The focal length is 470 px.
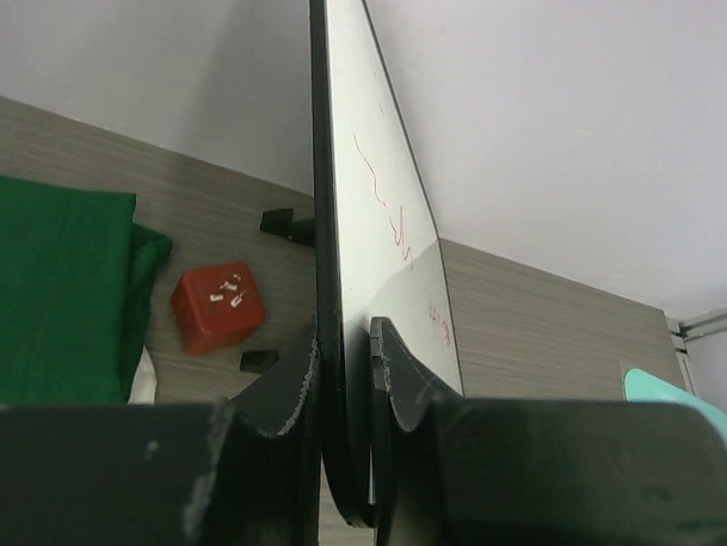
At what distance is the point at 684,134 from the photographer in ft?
1.425

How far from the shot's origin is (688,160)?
1.524 ft

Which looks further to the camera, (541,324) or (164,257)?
(541,324)

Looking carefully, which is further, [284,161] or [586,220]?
[586,220]

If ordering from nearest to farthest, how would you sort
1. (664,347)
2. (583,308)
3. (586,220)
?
(586,220), (583,308), (664,347)

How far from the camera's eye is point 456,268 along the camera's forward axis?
0.583 metres

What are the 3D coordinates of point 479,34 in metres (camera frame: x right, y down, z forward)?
(0.088, -0.182, 0.353)

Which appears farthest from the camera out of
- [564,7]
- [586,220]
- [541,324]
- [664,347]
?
[664,347]

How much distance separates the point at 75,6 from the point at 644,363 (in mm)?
783

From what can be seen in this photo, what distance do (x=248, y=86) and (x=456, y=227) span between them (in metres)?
0.297

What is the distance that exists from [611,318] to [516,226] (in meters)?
0.247

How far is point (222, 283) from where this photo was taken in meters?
0.371

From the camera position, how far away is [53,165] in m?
0.409

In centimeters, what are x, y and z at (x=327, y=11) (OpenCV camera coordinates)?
(-1.4, -10.2, 18.2)

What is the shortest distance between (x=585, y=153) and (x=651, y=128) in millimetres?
58

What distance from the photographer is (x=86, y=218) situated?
1.200 feet

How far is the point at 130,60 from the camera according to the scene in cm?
38.1

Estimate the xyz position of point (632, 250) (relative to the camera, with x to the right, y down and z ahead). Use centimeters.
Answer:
(35.4, -3.0, 61.4)

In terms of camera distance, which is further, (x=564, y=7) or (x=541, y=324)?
(x=541, y=324)

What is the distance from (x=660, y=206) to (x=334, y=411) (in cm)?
55.4

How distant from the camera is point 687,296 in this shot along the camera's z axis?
0.728 m

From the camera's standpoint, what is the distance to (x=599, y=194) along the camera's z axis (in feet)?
1.689

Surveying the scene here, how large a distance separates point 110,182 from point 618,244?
59.2 cm
